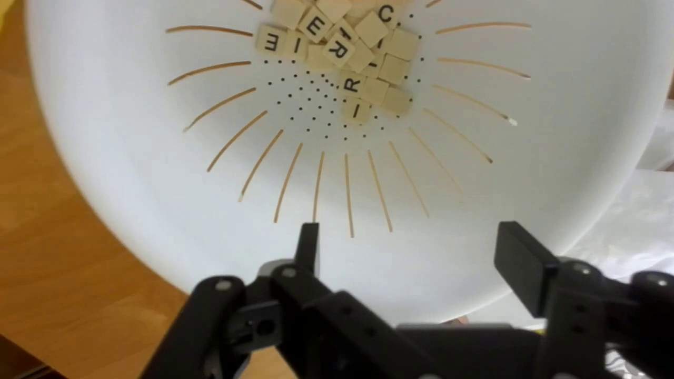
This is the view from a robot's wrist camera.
**The lettered tile located at 340,49 width? Reply in plain English.**
0.020 meters or so.

